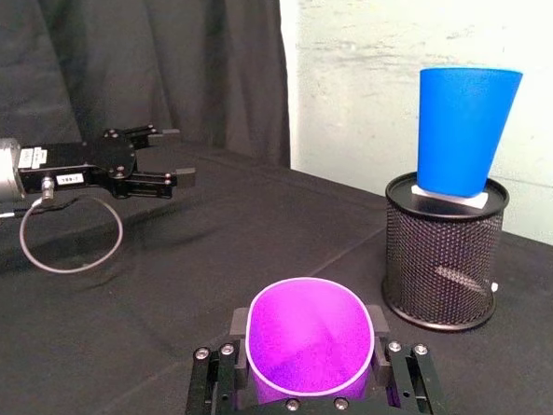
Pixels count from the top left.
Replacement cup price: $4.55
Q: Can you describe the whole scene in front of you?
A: My gripper is holding a purple cup at the bottom of the view, above a surface covered in dark cloth. To the right, a blue cup sits on top of a black mesh container, and another robot gripper with a looped cable reaches in from the left. Behind them are a dark curtain and a pale wall.
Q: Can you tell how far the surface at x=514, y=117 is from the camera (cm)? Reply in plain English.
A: The distance from the camera to the surface at x=514, y=117 is 61.4 centimetres.
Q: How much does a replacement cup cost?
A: A replacement cup costs $4.55.
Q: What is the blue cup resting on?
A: An upturned-looking black mesh container
